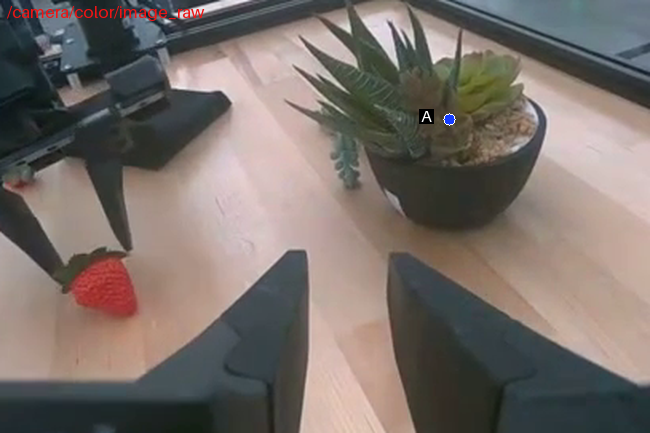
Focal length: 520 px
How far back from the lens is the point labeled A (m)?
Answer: 0.248 m.
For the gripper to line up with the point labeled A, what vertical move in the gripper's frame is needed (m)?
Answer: Up by 0.003 m.
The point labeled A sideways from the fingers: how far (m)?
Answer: Right by 0.059 m.
